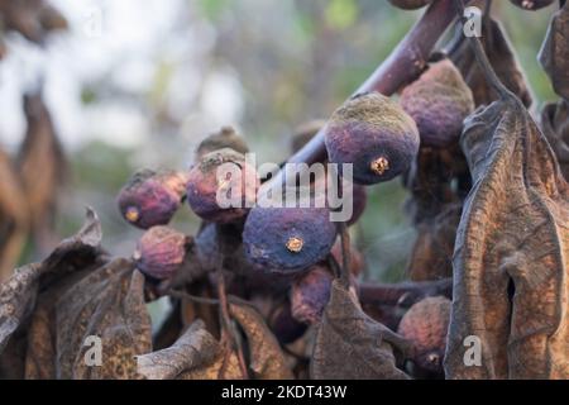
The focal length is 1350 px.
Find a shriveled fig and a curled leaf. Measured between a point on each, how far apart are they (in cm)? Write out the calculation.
Shriveled fig: pixel (288, 237), depth ≈ 50.3 cm
Curled leaf: pixel (103, 324), depth ≈ 53.7 cm
Gap across the image ≈ 8.2 cm
Depth gap = 53.7 − 50.3 = 3.4 cm
Straight-line distance = √(gap across the image² + depth gap²) = √(8.2² + 3.4²) = 8.9 cm
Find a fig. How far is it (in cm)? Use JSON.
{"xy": [372, 138], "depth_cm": 49.4}
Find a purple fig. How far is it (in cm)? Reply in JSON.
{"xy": [221, 185], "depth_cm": 51.9}
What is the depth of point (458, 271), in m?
0.47
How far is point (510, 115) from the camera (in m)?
0.50
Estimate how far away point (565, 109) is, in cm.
55.0
